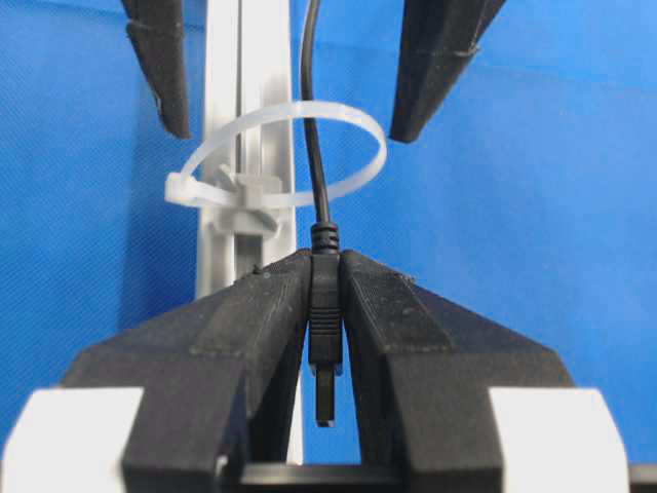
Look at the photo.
Estimate the distance between the camera and the point at (x=182, y=244). Give it in inches.
8.5 inches
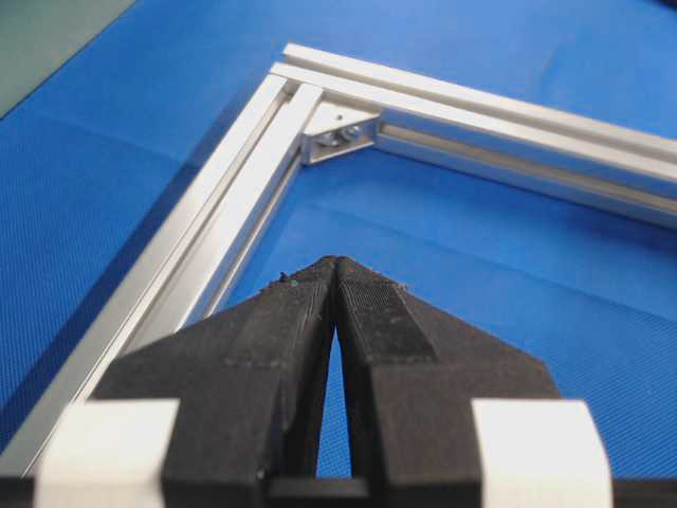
Estimate the distance between the camera and the point at (x=261, y=419). Give it in inches.
2.6 inches
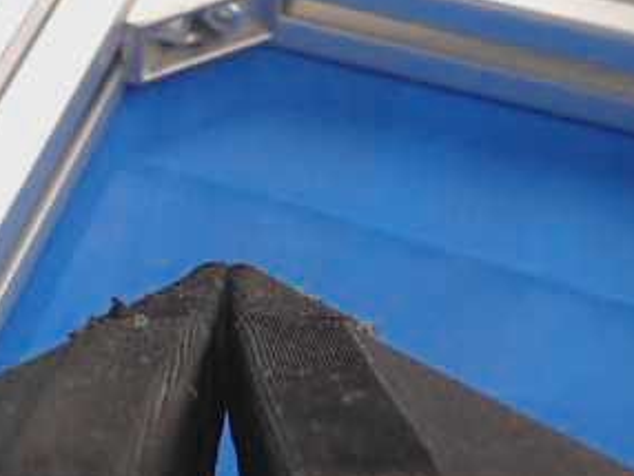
Estimate the distance between the camera and the point at (x=189, y=56). Give it in inches.
12.9 inches
